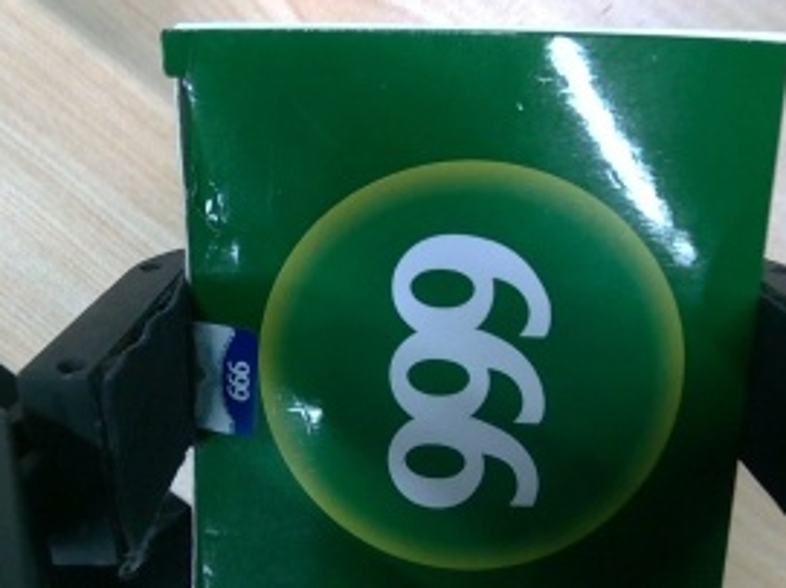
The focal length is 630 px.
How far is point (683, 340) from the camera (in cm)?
8.0
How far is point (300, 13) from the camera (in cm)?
16.2
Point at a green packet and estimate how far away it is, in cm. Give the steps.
Location: (480, 192)
Edges: (195, 307), (755, 307)
Size in the image = 755 − 195 = 560 px
True size ≈ 7.2 cm
Distance from the camera = focal length × true size / size in the image = 630 × 7.2 / 560 = 8.1 cm
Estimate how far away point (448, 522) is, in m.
0.09
